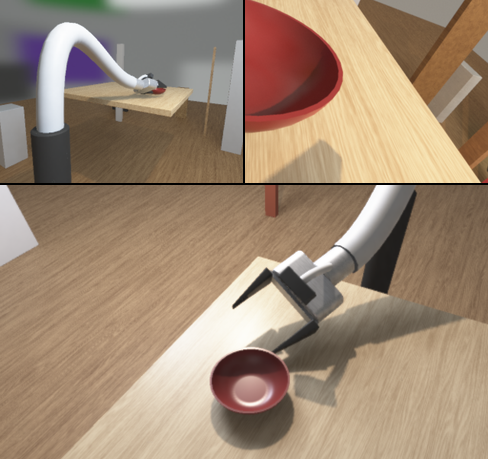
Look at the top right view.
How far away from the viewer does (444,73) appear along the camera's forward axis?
1.711 metres

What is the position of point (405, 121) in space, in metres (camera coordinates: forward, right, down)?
(0.198, 0.031, 0.025)

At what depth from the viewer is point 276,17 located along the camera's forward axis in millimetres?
174

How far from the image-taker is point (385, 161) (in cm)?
15.3

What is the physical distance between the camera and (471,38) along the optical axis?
1.571 metres

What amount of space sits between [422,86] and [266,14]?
1.631 m

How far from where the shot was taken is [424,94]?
5.901 ft

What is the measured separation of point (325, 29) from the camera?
27.1cm

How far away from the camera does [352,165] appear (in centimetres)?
13.7

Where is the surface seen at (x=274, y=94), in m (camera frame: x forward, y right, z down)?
(0.146, -0.058, 0.002)

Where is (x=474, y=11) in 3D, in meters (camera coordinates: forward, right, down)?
(1.437, 0.619, -0.460)

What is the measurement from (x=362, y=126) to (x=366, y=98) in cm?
3.6

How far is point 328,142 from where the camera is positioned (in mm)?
143

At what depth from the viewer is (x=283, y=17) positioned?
0.174 metres
